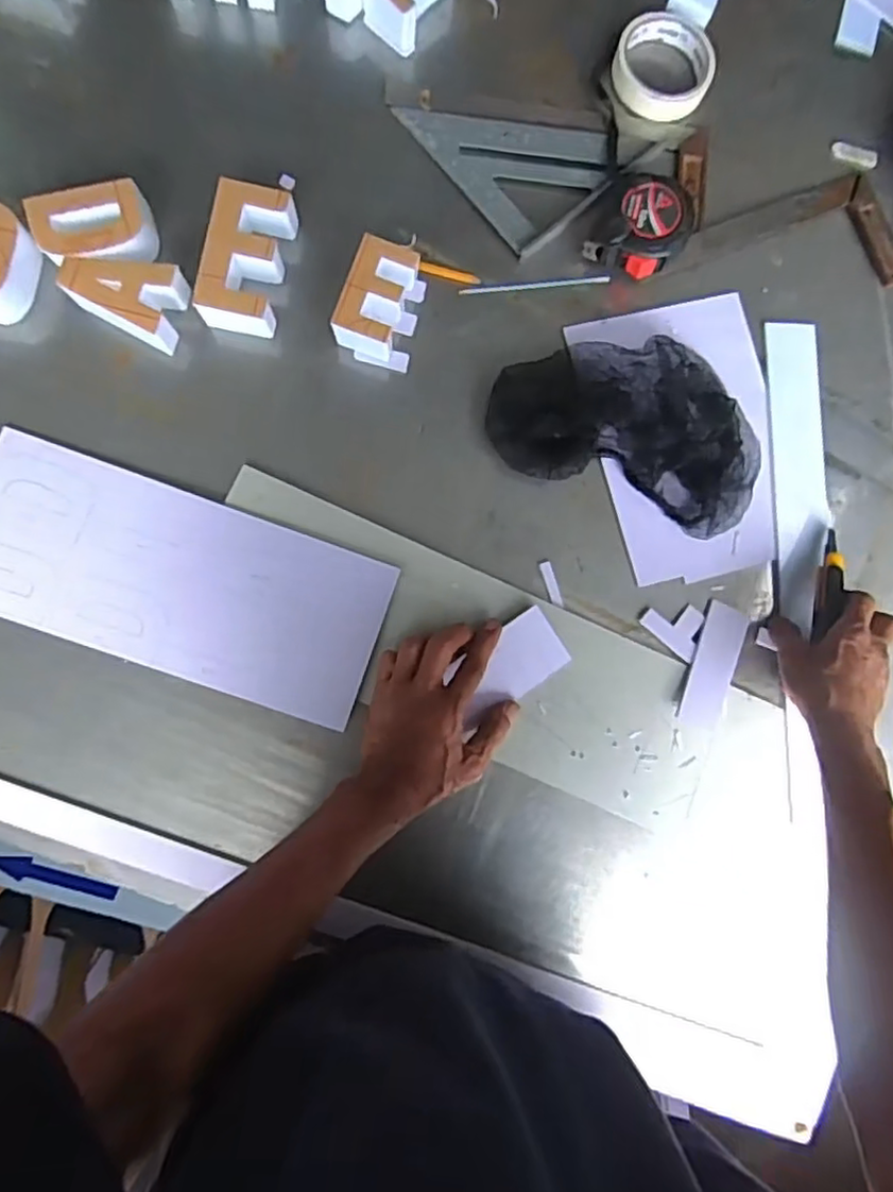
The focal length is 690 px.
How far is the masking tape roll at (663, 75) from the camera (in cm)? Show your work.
Endpoints: (663, 11), (663, 124)
Actual size ≈ 10.5 cm
Apparent size = 124 - 11 = 113 px
Depth = focal length × actual size / apparent size = 690 × 10.5 / 113 = 64.1 cm
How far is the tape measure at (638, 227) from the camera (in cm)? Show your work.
Endpoints: (670, 177), (618, 274)
Actual size ≈ 9.7 cm
Apparent size = √((670 - 618)² + (274 - 177)²) = 110 px
Depth = focal length × actual size / apparent size = 690 × 9.7 / 110 = 60.8 cm
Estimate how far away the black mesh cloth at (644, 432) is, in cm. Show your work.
Endpoints: (499, 371), (760, 469)
Actual size ≈ 24.2 cm
Apparent size = √((760 - 499)² + (469 - 371)²) = 279 px
Depth = focal length × actual size / apparent size = 690 × 24.2 / 279 = 59.8 cm
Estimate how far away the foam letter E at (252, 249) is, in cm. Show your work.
Endpoints: (262, 185), (228, 332)
Actual size ≈ 12.5 cm
Apparent size = √((262 - 228)² + (332 - 185)²) = 151 px
Depth = focal length × actual size / apparent size = 690 × 12.5 / 151 = 57.1 cm
